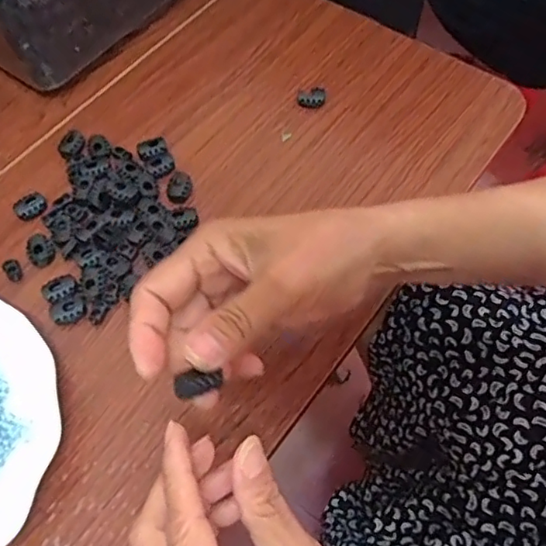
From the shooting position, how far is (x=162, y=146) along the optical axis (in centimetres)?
43.6

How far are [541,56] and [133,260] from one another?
0.53m

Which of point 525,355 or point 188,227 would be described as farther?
point 525,355

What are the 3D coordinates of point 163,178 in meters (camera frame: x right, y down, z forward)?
(-0.080, -0.069, 0.424)

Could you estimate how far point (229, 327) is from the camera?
25.9 cm

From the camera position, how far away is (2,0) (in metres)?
0.40

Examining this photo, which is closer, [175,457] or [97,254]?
[175,457]

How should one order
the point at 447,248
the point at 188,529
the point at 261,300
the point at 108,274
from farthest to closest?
1. the point at 108,274
2. the point at 447,248
3. the point at 261,300
4. the point at 188,529

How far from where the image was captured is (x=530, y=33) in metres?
0.63

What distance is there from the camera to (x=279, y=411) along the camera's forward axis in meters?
0.35

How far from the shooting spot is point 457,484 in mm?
480

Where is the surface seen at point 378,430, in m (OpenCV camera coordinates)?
(0.106, 0.158, 0.585)

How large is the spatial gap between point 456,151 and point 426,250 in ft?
0.52

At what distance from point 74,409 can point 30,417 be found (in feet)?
0.09

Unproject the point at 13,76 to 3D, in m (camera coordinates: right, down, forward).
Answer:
(-0.214, -0.163, 0.482)

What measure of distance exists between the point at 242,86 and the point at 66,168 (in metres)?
0.16

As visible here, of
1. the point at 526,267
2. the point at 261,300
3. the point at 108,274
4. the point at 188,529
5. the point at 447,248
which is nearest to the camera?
the point at 188,529

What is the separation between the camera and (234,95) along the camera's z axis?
1.565 feet

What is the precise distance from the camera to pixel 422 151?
1.433 feet

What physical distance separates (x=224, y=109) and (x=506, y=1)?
1.118 feet

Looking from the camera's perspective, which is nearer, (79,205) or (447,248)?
(447,248)

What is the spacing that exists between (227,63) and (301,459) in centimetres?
56.6

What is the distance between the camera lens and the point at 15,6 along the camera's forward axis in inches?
15.88
